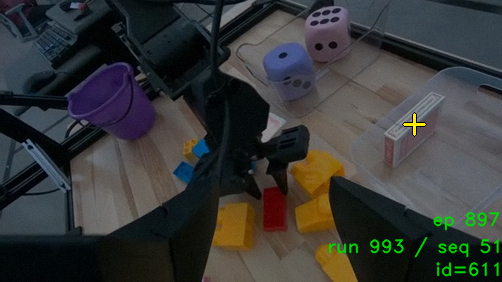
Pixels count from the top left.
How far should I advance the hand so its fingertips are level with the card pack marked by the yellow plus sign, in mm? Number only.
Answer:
213
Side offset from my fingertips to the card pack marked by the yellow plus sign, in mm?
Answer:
right 195
